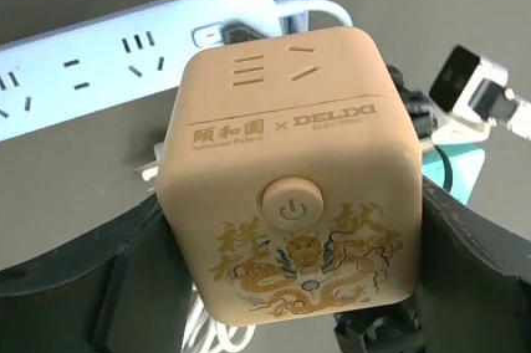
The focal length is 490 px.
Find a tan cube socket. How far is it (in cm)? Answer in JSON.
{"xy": [287, 159], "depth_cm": 9.6}
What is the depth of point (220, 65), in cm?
13.0
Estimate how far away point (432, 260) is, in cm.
11.5
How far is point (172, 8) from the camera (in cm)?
24.7
